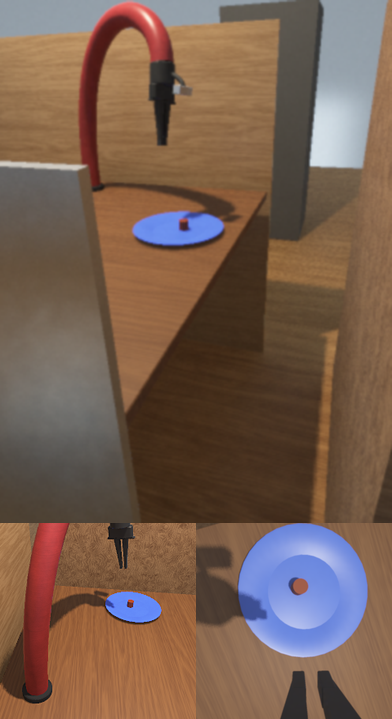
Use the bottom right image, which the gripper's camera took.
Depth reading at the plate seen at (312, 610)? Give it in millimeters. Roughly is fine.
Estimated at 378 mm.
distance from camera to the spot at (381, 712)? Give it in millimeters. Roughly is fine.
The camera is 424 mm from the spot at (381, 712).
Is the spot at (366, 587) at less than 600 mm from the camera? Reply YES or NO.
YES
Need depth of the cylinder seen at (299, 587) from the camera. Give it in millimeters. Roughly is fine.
Maybe 340 mm.
